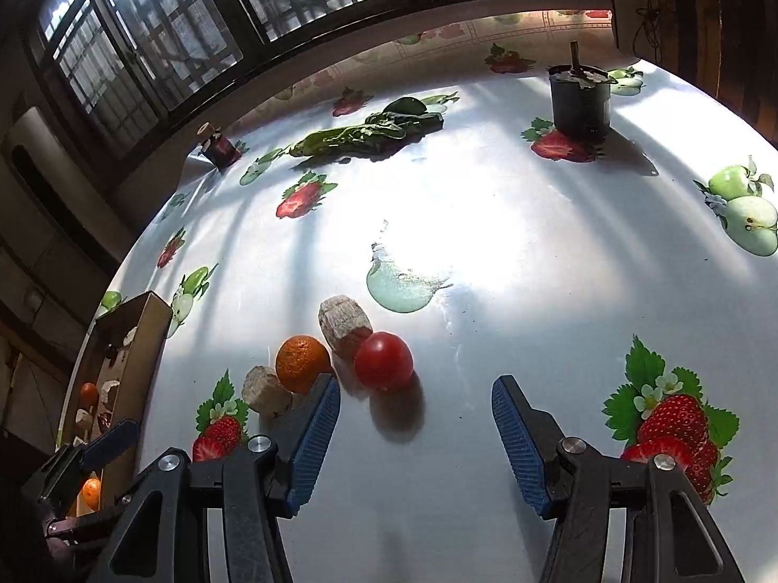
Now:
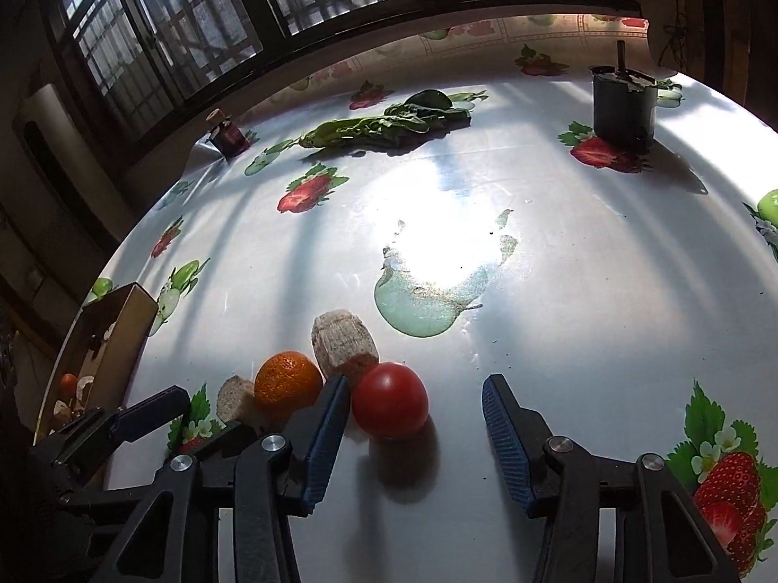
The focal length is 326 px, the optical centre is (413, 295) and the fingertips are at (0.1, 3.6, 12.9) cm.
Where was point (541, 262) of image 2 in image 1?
[502, 246]
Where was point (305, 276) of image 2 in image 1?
[306, 272]
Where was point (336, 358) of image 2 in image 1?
[339, 331]
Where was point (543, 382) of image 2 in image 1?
[504, 343]
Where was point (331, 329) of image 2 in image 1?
[334, 311]
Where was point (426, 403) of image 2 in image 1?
[411, 361]
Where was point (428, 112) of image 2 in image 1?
[404, 119]
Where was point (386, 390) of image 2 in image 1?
[379, 352]
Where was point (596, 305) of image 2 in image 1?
[546, 278]
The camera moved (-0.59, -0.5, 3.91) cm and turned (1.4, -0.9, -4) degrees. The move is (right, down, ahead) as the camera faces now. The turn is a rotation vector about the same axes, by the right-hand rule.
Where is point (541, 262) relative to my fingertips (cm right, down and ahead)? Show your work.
In image 1: (502, 246)
Lens distortion: too large to triangulate
Depth by eye ≈ 16.1 cm
Right of the camera ≈ 6.7 cm
Down from the camera ≈ -1.7 cm
Offset = (right, down, depth) - fingertips = (6.7, -1.7, 16.1) - (0.1, 3.6, 12.9) = (6.6, -5.3, 3.2) cm
Between the fingers? no
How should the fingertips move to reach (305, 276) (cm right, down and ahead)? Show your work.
In image 1: (306, 272)
Lens distortion: small
Corrected for the turn = (306, 272) rotated by (-1.4, 0.9, 4) degrees = (313, 273)
Parallax in x = 313 - 305 = 8 px, too small to triangulate
Depth by eye ≈ 20.5 cm
Right of the camera ≈ -7.1 cm
Down from the camera ≈ -1.2 cm
Offset = (right, down, depth) - fingertips = (-7.1, -1.2, 20.5) - (0.1, 3.6, 12.9) = (-7.2, -4.8, 7.6) cm
Between the fingers? no
